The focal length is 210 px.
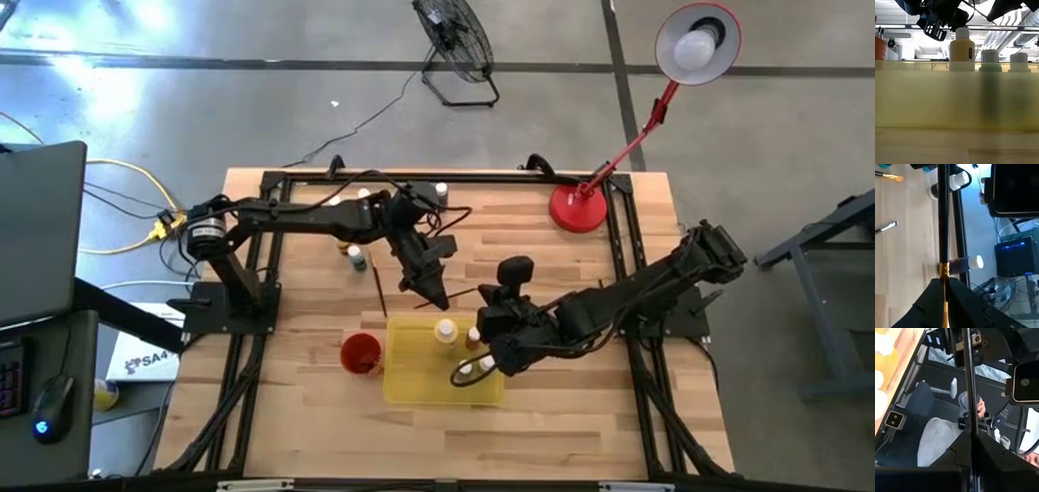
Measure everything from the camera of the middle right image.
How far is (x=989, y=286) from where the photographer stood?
1797 mm

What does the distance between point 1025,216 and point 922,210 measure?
0.34 metres

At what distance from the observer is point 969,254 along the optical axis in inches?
96.72

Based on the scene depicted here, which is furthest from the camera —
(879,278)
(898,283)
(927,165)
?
(898,283)

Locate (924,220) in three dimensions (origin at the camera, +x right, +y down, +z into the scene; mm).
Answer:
(-75, -57, 478)

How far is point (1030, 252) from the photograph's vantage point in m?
2.91

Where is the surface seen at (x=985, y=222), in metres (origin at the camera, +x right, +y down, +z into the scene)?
(0.396, -0.327, 3.079)

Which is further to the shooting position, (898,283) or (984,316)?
(898,283)

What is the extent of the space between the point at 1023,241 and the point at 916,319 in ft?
10.10

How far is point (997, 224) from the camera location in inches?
135.89

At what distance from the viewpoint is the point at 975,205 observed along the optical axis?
9.557 feet

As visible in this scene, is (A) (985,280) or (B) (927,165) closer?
(B) (927,165)

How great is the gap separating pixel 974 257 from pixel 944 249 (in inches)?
13.40

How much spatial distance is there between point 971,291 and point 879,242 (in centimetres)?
30.2

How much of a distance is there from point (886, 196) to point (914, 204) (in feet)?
0.25

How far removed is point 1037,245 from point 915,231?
2.76 m

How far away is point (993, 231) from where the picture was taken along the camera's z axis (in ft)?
10.64

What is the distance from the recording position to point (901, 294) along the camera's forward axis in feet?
1.21

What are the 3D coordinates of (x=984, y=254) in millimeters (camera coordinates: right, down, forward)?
(335, 113, 2782)

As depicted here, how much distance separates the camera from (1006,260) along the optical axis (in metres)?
3.03

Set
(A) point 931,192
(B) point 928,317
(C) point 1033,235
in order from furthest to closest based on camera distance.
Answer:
(C) point 1033,235 → (A) point 931,192 → (B) point 928,317

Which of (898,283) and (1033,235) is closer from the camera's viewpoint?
(898,283)

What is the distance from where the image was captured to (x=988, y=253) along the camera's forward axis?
2.91 meters
